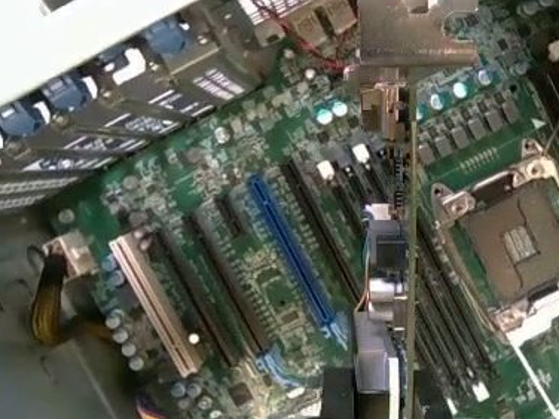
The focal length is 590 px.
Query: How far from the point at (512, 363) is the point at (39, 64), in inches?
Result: About 11.1 in.
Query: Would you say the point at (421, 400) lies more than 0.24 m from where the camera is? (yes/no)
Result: no
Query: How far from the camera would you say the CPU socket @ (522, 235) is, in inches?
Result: The camera is 12.5 in from the CPU socket @ (522, 235).
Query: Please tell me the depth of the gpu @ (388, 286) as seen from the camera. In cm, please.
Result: Somewhere near 14.4 cm.
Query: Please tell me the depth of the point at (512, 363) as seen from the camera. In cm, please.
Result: Looks like 32.3 cm.
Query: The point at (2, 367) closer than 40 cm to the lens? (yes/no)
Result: yes
